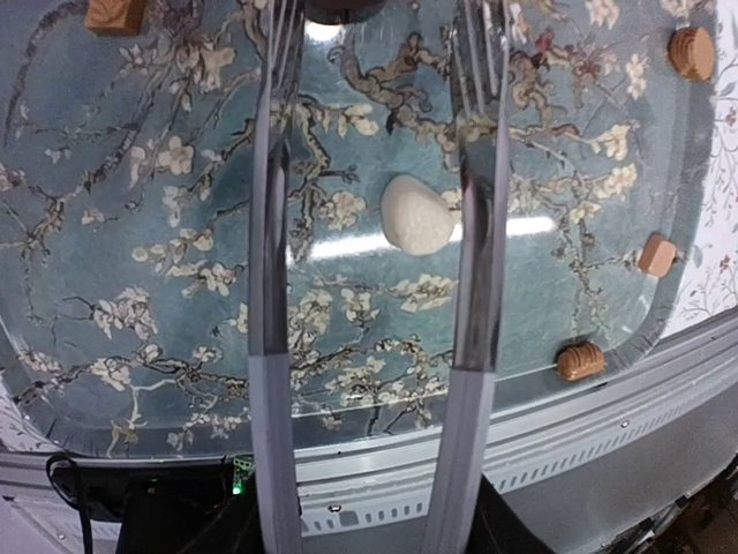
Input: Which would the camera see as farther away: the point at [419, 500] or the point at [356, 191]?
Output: the point at [419, 500]
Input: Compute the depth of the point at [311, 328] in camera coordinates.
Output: 0.190m
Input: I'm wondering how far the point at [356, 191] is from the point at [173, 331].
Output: 0.113m
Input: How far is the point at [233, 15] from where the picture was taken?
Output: 0.124m
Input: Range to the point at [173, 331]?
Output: 0.178m
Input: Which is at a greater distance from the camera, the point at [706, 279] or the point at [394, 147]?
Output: the point at [706, 279]
